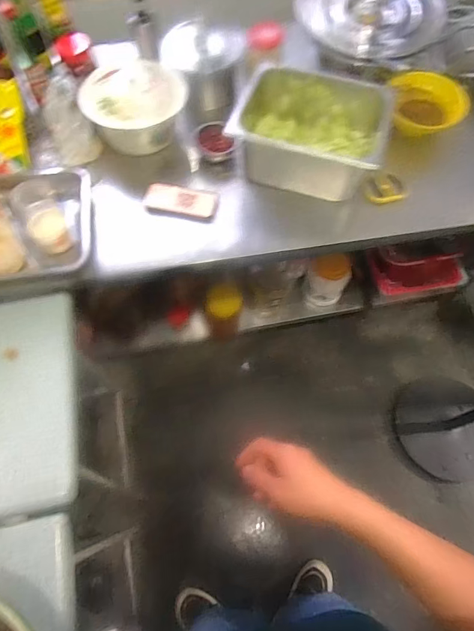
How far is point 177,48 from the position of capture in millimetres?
1004

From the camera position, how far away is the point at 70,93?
90.1 cm

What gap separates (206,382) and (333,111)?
0.947 metres

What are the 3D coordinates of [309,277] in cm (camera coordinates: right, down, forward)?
(25.1, -13.2, 138.1)

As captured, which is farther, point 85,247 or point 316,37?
point 316,37

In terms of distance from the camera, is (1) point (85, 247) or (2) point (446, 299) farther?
(2) point (446, 299)

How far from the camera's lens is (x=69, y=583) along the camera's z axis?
0.602m

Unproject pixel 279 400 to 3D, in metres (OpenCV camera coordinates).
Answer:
(0.157, 0.313, 1.467)

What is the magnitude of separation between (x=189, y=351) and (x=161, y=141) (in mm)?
709

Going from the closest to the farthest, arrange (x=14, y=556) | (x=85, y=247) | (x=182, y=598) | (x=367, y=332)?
1. (x=14, y=556)
2. (x=85, y=247)
3. (x=182, y=598)
4. (x=367, y=332)

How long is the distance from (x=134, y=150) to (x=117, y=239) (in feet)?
0.801

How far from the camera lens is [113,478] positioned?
1190 millimetres

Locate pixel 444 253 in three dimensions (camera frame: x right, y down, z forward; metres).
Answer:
(0.681, -0.205, 1.318)

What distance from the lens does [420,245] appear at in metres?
1.331

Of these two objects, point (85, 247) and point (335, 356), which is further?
point (335, 356)

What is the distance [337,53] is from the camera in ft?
3.235

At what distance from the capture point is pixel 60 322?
78.5 centimetres

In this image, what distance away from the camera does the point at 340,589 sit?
3.836 feet

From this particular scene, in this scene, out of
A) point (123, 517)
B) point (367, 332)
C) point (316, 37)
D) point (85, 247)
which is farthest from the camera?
point (367, 332)

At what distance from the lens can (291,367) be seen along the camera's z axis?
147.3cm

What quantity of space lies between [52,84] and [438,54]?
0.983 metres

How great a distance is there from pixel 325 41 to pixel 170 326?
36.25 inches

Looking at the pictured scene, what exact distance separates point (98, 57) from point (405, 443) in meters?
1.410
